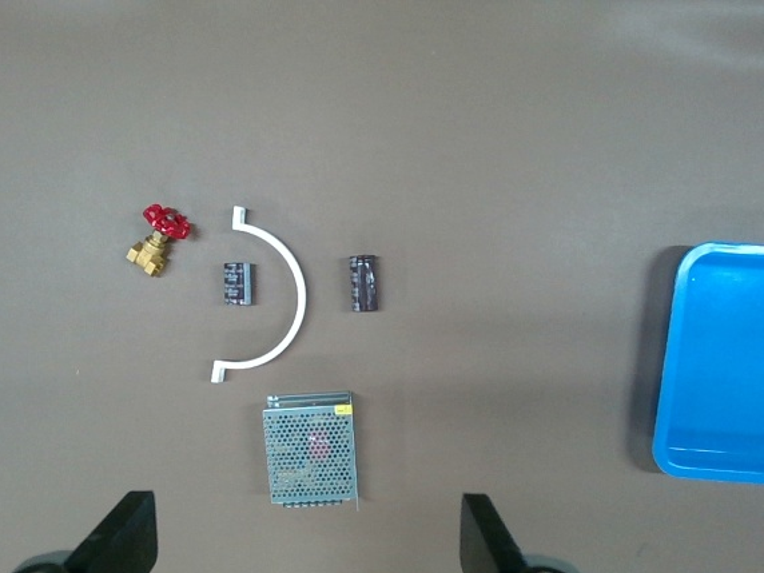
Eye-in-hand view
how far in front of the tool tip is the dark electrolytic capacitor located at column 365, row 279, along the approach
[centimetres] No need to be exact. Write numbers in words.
Forty-two centimetres
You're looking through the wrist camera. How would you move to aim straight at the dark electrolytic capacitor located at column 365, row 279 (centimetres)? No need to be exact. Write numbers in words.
Four centimetres to the right / eight centimetres up
